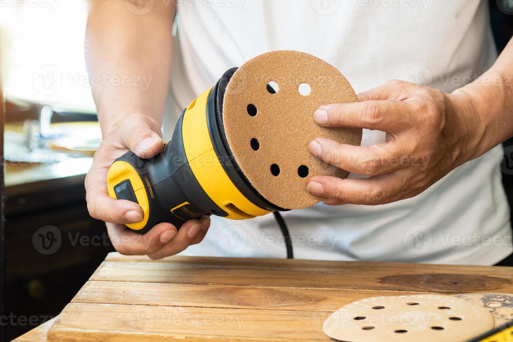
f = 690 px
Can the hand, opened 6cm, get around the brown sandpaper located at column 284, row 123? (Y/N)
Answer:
N
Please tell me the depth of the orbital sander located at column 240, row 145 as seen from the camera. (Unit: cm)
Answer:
50.7cm
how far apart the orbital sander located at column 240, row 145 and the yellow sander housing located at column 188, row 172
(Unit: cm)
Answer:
5.9cm
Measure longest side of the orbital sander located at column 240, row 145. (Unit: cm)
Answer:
20.5cm
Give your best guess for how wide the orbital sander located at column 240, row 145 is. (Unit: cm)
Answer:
11.0cm
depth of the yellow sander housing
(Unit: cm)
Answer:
54.3cm
